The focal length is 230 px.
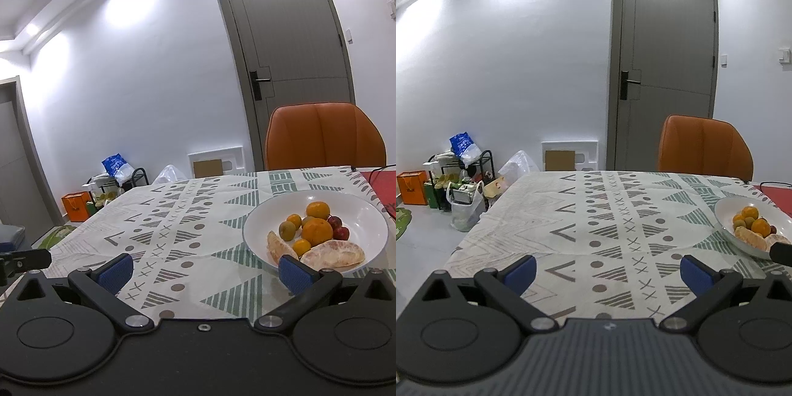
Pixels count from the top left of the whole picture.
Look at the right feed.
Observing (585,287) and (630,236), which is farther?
(630,236)

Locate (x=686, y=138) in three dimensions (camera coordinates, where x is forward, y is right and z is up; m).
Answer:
(0.842, 0.370, 0.242)

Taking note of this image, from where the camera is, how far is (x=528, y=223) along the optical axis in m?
0.406

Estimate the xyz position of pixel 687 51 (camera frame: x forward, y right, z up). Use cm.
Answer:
(143.5, 72.7, 119.5)

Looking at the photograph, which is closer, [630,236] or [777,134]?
[630,236]

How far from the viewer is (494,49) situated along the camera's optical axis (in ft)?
4.675

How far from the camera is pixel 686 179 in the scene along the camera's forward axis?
1.991 feet

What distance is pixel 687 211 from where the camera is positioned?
44.8 cm

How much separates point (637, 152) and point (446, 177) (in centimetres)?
176.0

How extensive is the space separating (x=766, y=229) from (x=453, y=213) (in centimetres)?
195.1

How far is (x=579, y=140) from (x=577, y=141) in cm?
2.8

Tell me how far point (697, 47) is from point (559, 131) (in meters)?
1.359

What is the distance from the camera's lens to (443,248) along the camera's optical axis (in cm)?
138.0

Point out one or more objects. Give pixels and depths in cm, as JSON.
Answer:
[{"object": "orange chair", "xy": [704, 147], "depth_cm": 88.2}, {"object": "patterned tablecloth", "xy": [612, 219], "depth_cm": 41.3}, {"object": "grey door", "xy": [665, 82], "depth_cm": 156.8}, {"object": "rack", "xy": [492, 165], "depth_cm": 185.0}, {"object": "white plate", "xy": [727, 207], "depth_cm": 41.4}]

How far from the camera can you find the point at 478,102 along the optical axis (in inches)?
64.24

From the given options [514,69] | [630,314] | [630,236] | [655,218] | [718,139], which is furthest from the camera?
[514,69]

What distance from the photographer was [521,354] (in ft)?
0.148

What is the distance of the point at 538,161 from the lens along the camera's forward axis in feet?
6.119
